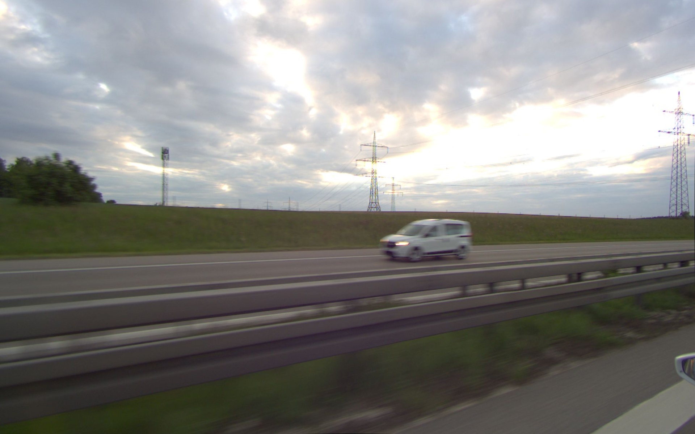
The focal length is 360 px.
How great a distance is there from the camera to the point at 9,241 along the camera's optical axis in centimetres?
1597

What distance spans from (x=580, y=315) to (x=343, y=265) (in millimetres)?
9206

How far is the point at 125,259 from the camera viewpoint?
13567 mm

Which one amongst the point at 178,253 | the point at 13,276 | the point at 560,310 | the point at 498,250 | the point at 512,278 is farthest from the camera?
the point at 498,250

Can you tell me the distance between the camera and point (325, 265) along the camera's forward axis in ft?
43.5

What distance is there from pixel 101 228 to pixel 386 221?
2079 cm

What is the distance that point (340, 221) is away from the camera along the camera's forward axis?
2940 centimetres

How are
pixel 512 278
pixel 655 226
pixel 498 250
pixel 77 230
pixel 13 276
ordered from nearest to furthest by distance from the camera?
pixel 512 278
pixel 13 276
pixel 498 250
pixel 77 230
pixel 655 226

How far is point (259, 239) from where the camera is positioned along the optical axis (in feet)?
70.7

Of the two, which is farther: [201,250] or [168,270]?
[201,250]

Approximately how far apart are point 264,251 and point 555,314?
14.7 m

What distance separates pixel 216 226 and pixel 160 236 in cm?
338

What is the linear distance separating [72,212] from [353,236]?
17313 mm

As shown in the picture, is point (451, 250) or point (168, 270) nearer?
point (168, 270)

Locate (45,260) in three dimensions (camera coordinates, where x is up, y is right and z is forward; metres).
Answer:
(-1.44, -11.08, 12.98)

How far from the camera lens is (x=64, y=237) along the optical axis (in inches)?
674

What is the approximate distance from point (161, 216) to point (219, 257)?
1069cm

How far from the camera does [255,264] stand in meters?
13.1

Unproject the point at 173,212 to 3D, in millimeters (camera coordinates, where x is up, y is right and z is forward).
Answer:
(453, -12504, 25247)

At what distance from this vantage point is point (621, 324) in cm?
522

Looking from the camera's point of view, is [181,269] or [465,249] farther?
[465,249]

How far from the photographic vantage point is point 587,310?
214 inches

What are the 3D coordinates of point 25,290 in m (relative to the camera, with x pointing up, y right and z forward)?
(-1.57, -7.46, 8.18)
